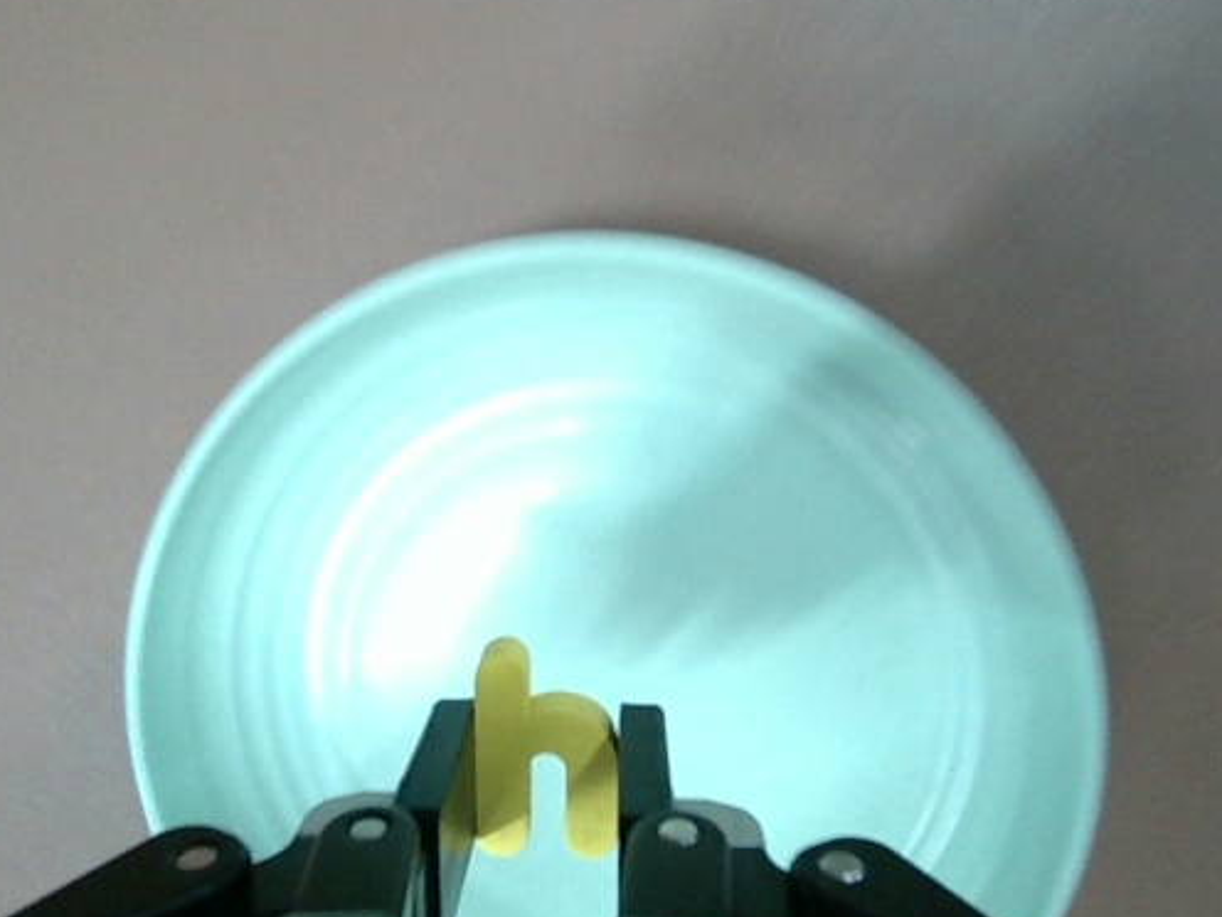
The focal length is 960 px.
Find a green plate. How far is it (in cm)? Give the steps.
Pixel: (656, 459)
Opposite edges: (161, 510), (1093, 620)
Apparent size = sqrt((1093 - 161)^2 + (620 - 510)^2) = 938 px
Actual size ≈ 18.8 cm
Depth = focal length * actual size / apparent size = 960 * 18.8 / 938 = 19.2 cm
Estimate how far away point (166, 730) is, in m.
0.21
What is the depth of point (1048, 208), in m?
0.20
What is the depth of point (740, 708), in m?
0.21
